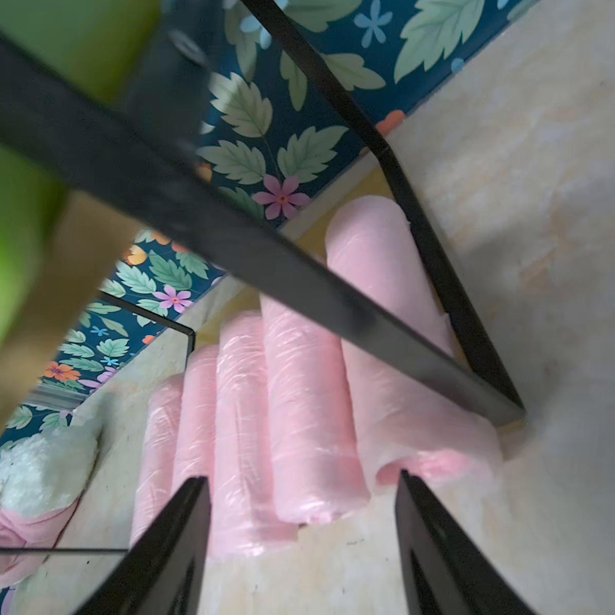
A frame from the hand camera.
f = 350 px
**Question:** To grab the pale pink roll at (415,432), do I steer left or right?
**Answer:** Right, no doubt.

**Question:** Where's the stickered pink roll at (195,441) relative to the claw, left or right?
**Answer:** Pretty sure it's left.

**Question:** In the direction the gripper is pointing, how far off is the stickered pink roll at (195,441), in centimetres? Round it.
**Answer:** Something like 10 centimetres.

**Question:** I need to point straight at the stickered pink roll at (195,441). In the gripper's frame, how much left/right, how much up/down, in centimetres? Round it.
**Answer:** The gripper should go 7 centimetres to the left and 10 centimetres down.

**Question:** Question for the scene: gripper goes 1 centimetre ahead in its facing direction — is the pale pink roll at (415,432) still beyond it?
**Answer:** yes

